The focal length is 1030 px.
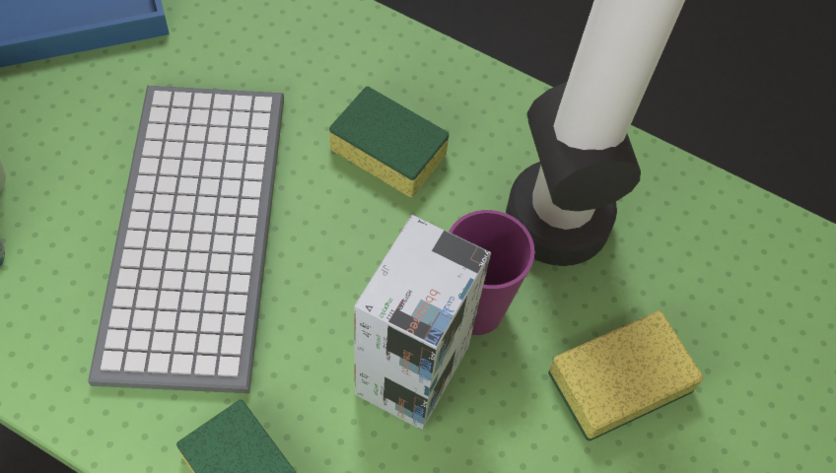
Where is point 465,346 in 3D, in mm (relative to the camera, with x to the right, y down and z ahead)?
(40, 92, 861)

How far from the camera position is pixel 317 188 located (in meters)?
0.954

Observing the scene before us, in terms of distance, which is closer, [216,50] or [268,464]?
[268,464]

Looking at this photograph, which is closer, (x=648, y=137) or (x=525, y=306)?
(x=525, y=306)

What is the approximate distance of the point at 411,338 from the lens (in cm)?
70.5

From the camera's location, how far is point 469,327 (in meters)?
0.825

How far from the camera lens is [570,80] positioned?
0.768m

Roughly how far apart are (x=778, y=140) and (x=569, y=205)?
1172 mm

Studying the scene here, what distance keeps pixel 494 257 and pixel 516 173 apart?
13.3 centimetres

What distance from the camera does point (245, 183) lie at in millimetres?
933

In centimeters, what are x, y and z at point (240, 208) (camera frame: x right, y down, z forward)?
(-15.9, -2.5, 92.4)

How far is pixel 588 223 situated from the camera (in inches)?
35.84

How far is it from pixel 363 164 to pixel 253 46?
0.598ft

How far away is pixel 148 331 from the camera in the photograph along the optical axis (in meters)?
0.858

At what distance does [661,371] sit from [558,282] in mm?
125

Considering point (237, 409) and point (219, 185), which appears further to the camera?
point (219, 185)

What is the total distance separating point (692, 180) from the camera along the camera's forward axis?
3.215 ft

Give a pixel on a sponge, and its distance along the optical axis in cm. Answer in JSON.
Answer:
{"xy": [388, 141], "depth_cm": 94.1}
